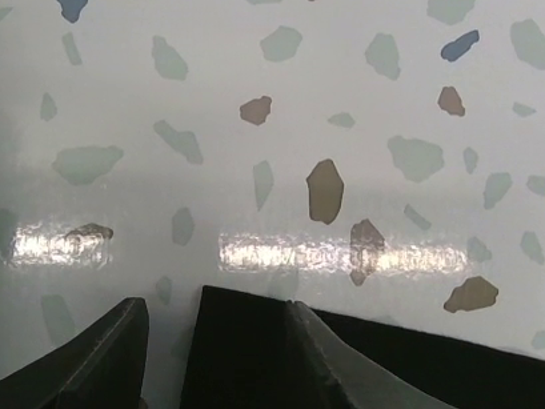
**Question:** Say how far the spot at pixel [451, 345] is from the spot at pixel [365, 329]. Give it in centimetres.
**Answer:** Around 3.0 cm, point to point.

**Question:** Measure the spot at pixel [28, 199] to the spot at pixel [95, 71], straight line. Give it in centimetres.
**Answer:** About 4.4 cm apart.

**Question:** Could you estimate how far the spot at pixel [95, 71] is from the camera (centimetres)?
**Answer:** That's 15.9 cm.

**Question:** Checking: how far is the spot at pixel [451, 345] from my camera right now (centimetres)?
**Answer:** About 17.1 cm.

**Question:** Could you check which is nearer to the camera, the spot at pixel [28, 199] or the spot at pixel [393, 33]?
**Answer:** the spot at pixel [28, 199]

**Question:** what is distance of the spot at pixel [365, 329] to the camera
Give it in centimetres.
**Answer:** The camera is 16.7 cm from the spot at pixel [365, 329].

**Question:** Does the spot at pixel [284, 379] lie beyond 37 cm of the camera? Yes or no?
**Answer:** no

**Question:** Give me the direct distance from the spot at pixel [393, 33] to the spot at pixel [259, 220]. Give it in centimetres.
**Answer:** About 7.8 cm.

